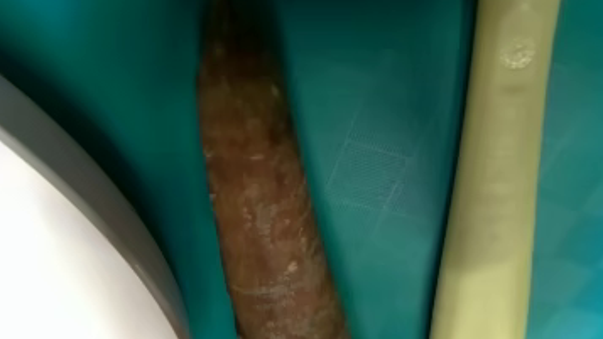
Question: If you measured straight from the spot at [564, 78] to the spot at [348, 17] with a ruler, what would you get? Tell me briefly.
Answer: Close to 38 millimetres.

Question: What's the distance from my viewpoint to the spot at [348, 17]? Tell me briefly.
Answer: I'd say 86 millimetres.

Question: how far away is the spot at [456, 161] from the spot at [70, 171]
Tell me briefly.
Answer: Roughly 68 millimetres.

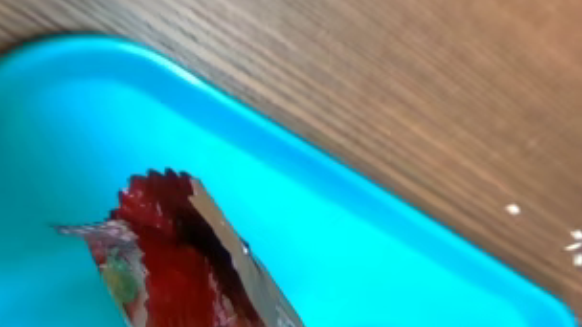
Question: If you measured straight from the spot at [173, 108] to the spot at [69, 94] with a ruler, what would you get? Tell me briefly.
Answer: Close to 36 millimetres.

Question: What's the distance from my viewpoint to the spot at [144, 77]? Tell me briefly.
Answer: I'd say 202 millimetres.

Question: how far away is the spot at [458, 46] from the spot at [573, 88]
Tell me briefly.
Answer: Roughly 67 millimetres.

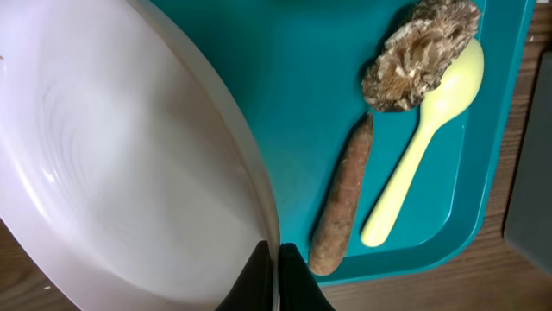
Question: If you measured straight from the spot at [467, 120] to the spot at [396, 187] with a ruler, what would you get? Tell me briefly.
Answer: Close to 65 millimetres.

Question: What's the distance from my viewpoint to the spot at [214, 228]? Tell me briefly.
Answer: I'd say 122 millimetres.

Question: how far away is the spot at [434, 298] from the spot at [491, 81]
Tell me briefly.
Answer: Roughly 216 millimetres.

